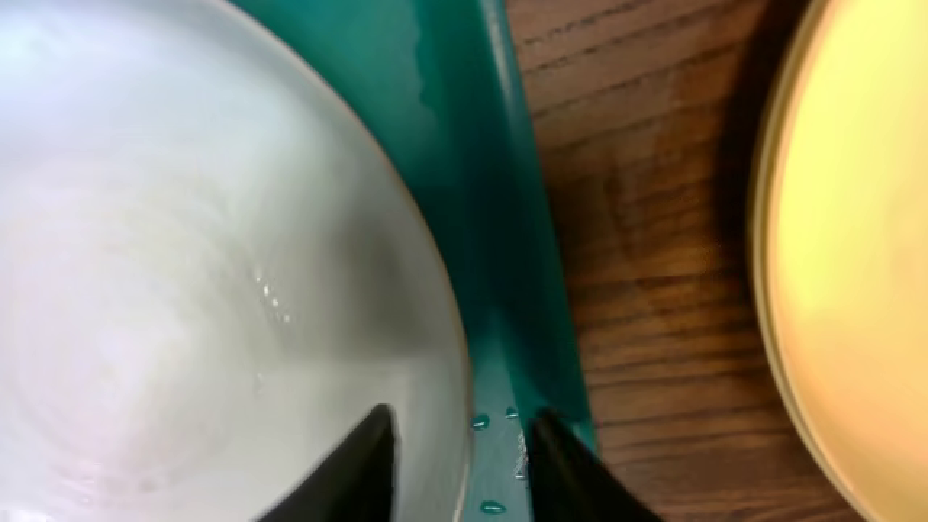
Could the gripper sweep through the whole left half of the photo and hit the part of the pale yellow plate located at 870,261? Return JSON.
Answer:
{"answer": "no"}
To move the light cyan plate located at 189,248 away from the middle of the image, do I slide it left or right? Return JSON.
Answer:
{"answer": "left"}
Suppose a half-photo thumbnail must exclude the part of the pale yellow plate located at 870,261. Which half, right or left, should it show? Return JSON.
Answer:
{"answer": "left"}
